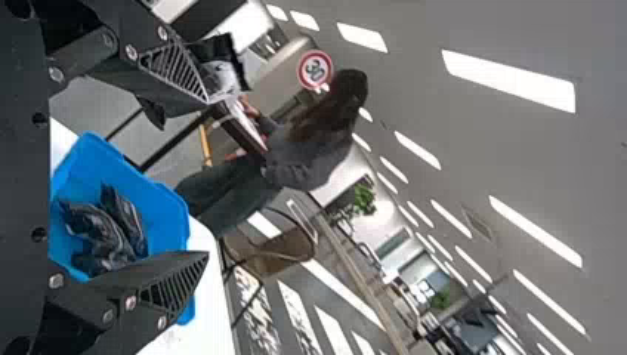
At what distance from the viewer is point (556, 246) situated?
3.83 m

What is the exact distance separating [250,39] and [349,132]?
319.82 inches

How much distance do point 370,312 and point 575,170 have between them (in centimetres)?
475.0

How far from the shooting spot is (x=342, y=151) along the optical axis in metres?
1.62

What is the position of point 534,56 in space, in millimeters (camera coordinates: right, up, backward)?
(1478, 816, -2176)

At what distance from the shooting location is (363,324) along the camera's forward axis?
5169mm

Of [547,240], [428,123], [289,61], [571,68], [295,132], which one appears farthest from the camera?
[289,61]

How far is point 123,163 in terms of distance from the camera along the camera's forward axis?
603 mm

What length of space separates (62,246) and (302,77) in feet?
12.28

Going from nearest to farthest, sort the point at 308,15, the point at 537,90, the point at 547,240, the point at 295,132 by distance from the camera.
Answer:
the point at 295,132 < the point at 537,90 < the point at 547,240 < the point at 308,15

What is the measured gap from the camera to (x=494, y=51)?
2477 millimetres

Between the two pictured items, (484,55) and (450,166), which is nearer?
(484,55)

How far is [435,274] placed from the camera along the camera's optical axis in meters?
9.30

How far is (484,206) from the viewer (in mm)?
5042

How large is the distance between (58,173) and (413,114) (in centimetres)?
498.2

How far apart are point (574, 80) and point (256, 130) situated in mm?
2012

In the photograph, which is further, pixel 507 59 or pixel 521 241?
pixel 521 241

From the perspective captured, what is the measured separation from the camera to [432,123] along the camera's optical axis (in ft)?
14.89

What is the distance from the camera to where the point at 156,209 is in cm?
65.8

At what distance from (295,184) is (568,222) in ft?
10.61

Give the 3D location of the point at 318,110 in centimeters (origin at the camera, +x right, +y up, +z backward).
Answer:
(0.1, 33.3, -162.5)

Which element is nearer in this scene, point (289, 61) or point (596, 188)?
point (596, 188)

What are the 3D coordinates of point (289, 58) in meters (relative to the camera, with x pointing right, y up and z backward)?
(-0.639, 2.559, -6.966)
